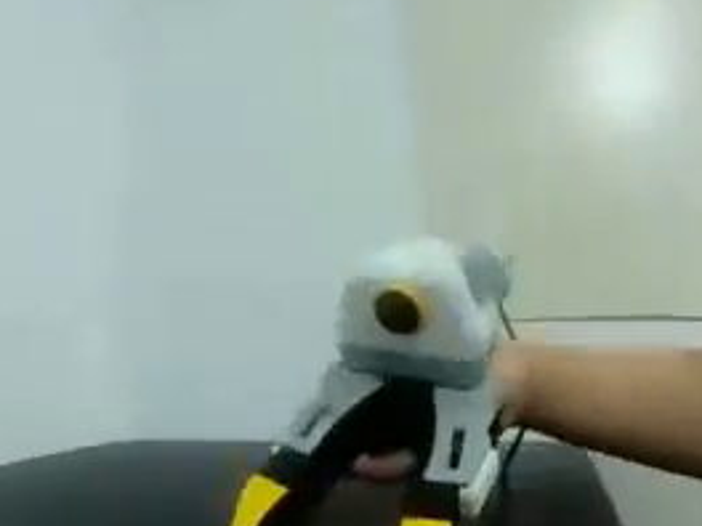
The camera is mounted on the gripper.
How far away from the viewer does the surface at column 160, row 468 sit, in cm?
54.8
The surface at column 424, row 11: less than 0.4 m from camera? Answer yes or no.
No
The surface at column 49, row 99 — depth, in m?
0.768
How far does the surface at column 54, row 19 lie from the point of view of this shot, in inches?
30.6
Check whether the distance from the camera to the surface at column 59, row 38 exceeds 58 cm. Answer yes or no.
Yes
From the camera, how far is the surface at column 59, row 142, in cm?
78.5
